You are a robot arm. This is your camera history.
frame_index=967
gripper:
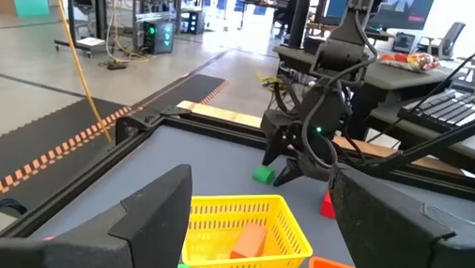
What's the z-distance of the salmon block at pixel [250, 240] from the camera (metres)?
0.397 metres
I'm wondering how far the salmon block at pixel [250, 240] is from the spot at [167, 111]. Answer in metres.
0.454 metres
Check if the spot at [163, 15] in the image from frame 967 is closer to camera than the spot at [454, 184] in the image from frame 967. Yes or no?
no
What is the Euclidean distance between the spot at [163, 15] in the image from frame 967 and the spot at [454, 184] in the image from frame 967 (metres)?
4.903 metres
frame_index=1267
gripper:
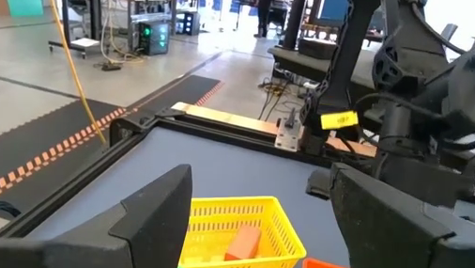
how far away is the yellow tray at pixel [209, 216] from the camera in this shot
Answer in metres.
0.434 metres
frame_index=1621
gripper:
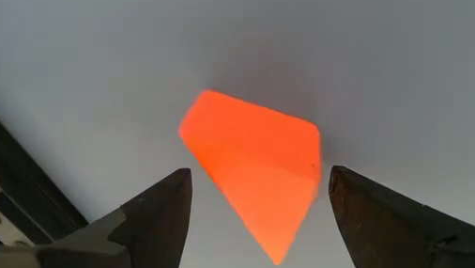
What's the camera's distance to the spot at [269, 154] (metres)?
0.091 metres
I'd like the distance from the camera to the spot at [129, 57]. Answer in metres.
0.107 metres
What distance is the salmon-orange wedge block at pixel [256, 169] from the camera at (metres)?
0.090 metres
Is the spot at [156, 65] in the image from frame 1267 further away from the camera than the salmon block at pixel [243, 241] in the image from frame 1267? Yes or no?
yes
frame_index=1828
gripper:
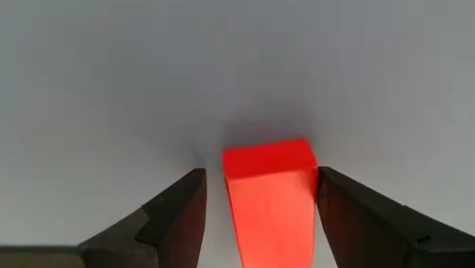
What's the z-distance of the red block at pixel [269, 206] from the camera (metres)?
0.107 metres
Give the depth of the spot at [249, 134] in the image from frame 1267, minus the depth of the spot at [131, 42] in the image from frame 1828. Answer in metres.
0.655 metres
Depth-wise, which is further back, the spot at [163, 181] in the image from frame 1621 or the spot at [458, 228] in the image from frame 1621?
the spot at [163, 181] in the image from frame 1621
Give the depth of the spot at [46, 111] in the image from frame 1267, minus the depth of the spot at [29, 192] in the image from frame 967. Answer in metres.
0.893 metres
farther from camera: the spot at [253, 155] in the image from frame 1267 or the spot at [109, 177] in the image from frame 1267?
the spot at [253, 155] in the image from frame 1267
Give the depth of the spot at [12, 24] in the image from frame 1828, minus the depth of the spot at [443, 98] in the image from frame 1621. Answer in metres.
-0.020 metres
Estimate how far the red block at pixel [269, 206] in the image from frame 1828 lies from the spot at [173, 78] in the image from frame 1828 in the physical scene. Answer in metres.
0.055 metres
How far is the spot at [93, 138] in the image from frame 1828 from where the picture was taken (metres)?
0.109 metres
